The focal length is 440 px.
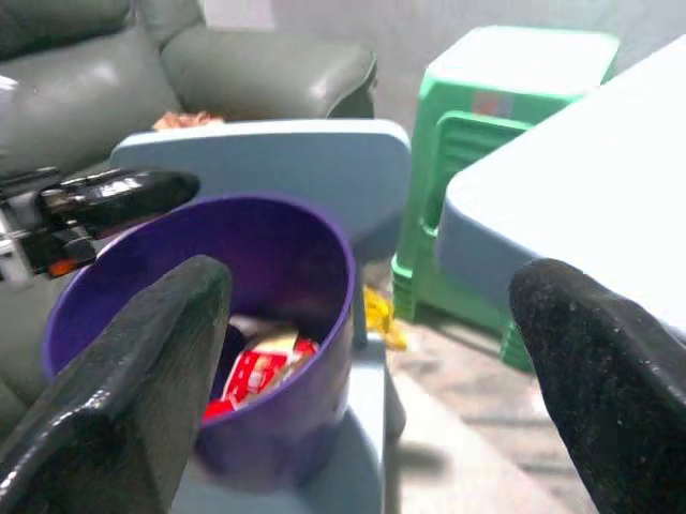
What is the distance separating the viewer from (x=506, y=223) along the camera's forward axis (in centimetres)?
17.6

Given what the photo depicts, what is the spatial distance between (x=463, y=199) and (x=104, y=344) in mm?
158

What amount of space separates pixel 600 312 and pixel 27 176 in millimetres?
306

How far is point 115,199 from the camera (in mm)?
253

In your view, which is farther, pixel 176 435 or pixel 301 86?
pixel 301 86

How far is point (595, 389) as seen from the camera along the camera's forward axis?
70 mm

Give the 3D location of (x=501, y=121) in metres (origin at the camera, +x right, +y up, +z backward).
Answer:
(0.244, 0.201, -0.671)

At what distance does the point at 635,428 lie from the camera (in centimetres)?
6.2

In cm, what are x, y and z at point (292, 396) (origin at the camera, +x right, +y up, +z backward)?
(-4.0, -11.4, -33.9)

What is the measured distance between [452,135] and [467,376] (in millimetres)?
540

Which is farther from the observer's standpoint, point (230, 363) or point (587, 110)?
point (230, 363)

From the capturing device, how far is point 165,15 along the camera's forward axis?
1.053 meters

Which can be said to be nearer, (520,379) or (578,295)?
(578,295)

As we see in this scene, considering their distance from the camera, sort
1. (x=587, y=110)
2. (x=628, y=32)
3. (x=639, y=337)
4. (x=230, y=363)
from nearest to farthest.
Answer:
(x=639, y=337), (x=587, y=110), (x=230, y=363), (x=628, y=32)

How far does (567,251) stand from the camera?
0.161m

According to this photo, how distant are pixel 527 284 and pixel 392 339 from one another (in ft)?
3.153

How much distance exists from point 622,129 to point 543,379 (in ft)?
0.654

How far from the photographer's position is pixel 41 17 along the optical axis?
0.891 meters

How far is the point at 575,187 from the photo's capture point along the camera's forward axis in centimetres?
19.1

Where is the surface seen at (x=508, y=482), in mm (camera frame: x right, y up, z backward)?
(309, -433, -809)

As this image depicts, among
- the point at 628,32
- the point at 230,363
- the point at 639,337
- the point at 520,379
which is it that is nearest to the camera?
the point at 639,337

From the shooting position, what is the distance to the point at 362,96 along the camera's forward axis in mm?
854
